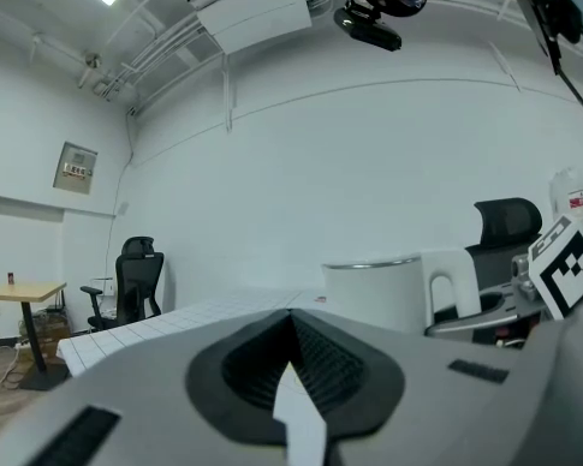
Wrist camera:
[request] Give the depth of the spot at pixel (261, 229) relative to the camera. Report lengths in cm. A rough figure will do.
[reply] 119
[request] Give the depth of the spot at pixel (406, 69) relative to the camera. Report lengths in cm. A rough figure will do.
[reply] 90
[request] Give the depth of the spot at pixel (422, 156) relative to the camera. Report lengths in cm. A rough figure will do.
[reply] 90
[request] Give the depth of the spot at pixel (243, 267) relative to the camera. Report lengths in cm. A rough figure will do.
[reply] 122
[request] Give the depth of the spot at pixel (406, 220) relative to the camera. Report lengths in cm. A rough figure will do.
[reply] 93
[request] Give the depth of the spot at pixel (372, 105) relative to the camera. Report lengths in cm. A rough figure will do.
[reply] 99
